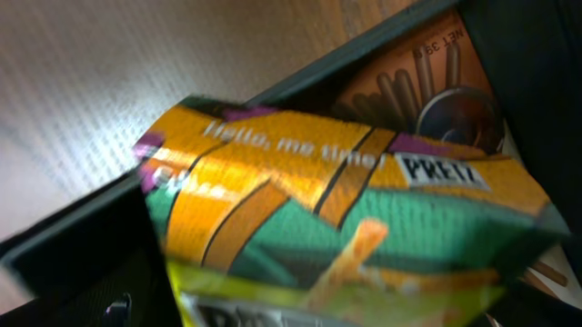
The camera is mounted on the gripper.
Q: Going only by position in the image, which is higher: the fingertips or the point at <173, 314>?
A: the fingertips
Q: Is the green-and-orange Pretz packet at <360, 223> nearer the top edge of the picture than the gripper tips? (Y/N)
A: Y
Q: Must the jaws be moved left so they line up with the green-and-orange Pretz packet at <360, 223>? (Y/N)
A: N
